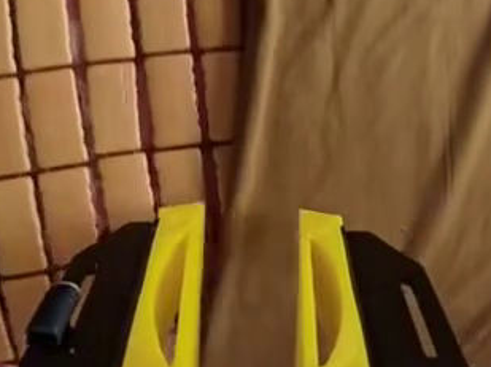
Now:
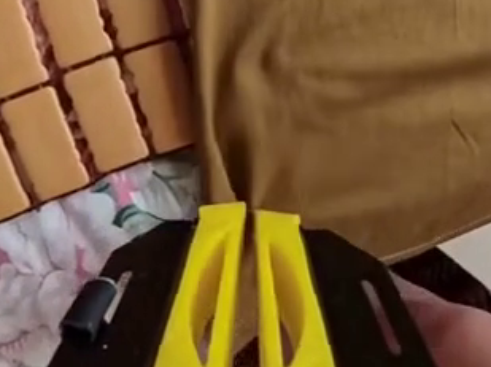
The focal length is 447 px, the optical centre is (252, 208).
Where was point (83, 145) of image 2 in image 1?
hidden
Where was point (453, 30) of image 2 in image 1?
[435, 244]
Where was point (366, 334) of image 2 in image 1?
moved
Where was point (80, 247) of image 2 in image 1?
out of view
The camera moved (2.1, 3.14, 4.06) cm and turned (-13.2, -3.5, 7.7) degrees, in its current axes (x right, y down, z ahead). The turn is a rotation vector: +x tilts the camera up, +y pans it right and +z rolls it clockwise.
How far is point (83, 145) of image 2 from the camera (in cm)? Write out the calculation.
In image 1: hidden, so can't triangulate
Depth ≈ 16.0 cm
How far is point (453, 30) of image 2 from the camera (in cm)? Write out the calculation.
In image 1: (435, 244)
Lens distortion: too large to triangulate
Depth ≈ 17.6 cm
